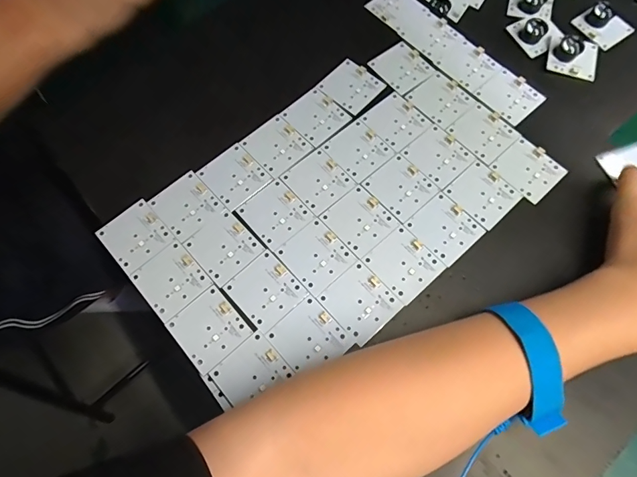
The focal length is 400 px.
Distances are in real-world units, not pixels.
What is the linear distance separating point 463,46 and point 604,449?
33.5 cm

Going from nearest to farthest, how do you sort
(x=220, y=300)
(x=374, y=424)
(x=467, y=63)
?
(x=374, y=424), (x=220, y=300), (x=467, y=63)

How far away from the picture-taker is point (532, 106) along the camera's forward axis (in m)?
0.34

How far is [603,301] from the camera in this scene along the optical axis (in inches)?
9.25

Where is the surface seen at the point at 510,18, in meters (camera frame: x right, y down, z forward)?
(0.201, -0.231, 0.416)

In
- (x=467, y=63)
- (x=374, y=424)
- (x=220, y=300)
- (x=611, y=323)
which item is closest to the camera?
(x=374, y=424)

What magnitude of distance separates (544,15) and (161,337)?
3.047 ft

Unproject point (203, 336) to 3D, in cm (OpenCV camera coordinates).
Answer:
(-8.0, 6.8, 27.5)

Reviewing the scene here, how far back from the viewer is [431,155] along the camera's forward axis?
0.33 meters

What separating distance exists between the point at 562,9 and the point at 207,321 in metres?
0.47

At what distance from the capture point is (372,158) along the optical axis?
32.7cm

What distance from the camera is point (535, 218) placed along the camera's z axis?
0.31m

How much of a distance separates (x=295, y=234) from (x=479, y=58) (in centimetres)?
23.8

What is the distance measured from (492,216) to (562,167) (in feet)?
0.25

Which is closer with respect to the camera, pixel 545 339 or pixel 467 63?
pixel 545 339

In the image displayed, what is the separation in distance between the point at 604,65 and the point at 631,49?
0.04m

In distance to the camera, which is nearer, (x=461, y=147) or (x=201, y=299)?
(x=201, y=299)

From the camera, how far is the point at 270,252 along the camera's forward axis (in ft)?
0.98

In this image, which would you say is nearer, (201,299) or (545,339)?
(545,339)

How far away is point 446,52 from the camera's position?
36.5 centimetres

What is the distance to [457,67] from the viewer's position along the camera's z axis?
1.172 feet

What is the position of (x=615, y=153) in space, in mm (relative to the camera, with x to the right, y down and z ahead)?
(243, -70, 326)

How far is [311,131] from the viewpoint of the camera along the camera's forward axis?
334mm
